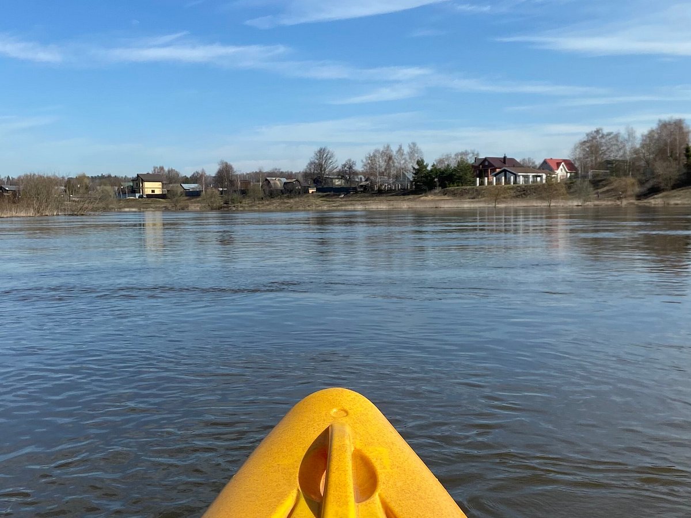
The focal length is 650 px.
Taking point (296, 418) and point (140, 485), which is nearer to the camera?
point (296, 418)

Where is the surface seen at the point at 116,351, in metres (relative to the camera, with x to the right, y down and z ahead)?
(-3.08, 1.24, 8.79)

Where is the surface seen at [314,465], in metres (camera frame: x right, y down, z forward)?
(-0.15, 0.98, 3.10)

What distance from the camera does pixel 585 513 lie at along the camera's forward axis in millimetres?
4234

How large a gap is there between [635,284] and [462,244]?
1241cm

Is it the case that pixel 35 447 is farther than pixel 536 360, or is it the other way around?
pixel 536 360

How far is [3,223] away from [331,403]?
6338 cm

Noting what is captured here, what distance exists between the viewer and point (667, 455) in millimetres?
5035

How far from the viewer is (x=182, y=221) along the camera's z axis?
205ft

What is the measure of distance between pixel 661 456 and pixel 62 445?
15.8 ft

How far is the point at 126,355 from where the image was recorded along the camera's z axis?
8.54 metres

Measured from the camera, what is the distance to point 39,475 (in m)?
4.91

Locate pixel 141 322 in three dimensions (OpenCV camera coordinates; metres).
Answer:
(-3.40, 1.05, 10.89)

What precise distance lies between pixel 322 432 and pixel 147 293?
1175 cm

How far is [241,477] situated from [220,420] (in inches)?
115

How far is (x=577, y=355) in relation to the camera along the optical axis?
8016mm

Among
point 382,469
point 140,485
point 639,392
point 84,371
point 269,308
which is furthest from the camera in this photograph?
point 269,308

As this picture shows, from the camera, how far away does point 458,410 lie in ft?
20.1

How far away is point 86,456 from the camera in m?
5.24

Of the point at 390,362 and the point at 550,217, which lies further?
the point at 550,217

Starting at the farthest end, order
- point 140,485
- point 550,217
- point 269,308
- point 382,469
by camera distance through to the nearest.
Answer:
point 550,217, point 269,308, point 140,485, point 382,469

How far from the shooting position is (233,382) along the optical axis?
23.5 feet

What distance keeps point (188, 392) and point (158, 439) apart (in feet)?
4.23
